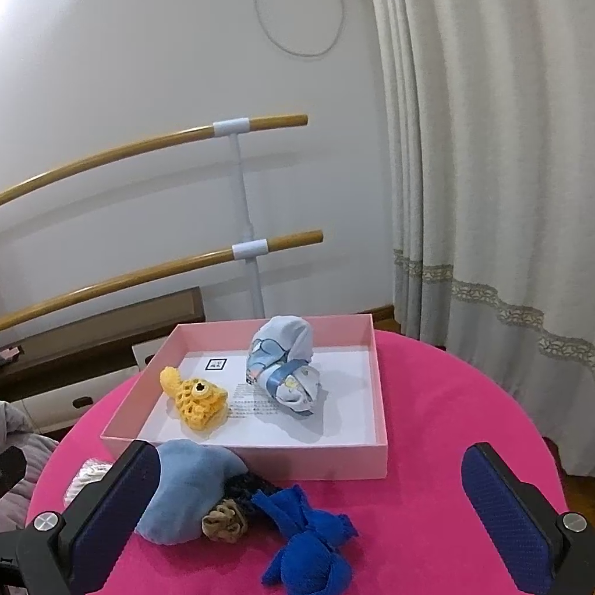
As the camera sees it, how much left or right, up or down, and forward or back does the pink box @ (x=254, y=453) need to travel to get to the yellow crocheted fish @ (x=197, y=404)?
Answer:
left: 0.077 m / up: 0.027 m / forward: 0.084 m
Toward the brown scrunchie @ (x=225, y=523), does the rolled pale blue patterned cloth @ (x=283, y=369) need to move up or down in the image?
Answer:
down
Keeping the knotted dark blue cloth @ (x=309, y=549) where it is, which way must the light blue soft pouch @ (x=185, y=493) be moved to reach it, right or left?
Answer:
right
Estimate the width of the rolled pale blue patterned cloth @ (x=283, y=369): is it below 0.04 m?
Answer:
nope
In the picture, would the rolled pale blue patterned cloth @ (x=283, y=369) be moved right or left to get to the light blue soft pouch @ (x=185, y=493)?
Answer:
left
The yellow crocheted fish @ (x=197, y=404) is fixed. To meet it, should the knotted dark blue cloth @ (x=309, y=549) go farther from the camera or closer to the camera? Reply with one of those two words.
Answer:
farther
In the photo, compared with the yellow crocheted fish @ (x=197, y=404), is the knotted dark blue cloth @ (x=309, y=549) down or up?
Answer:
down
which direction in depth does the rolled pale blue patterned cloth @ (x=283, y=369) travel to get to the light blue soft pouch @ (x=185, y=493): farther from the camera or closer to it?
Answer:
closer
